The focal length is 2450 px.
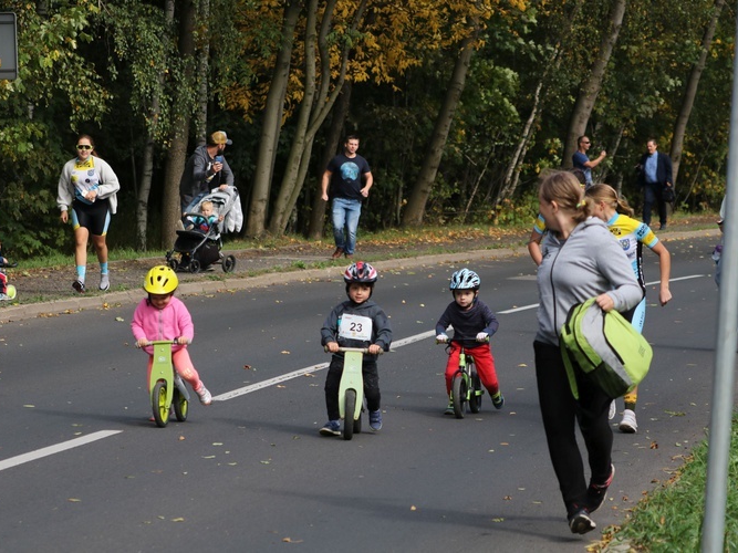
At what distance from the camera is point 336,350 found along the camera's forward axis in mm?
16557

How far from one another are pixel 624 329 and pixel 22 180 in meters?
40.7

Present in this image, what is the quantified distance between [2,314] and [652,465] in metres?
12.8

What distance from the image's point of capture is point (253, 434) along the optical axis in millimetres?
16896

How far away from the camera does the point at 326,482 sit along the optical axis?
14428 mm

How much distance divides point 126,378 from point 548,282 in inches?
368

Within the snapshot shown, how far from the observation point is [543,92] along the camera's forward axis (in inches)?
2582

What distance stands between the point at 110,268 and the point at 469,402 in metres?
17.8

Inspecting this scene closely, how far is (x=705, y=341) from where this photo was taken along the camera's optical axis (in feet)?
85.3

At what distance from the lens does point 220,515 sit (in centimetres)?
1289

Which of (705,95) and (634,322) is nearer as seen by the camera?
(634,322)

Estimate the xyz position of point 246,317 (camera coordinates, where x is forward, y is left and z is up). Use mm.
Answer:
(28119, 1409, -476)

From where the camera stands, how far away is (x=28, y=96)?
42.0m

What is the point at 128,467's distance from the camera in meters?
14.9

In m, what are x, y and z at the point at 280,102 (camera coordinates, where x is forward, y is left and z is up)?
(48.00, 1.73, 3.41)

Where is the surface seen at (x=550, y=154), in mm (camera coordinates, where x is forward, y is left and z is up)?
(71795, -5320, 3585)

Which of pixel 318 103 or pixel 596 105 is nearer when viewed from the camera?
pixel 318 103

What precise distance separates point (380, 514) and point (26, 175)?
38.9 m

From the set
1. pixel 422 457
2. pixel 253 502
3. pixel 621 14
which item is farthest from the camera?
pixel 621 14

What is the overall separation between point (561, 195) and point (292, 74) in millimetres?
43139

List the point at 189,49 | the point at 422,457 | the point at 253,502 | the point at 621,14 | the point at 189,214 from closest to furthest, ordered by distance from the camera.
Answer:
the point at 253,502, the point at 422,457, the point at 189,214, the point at 189,49, the point at 621,14

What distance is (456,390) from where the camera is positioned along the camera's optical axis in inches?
711

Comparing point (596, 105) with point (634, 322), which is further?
point (596, 105)
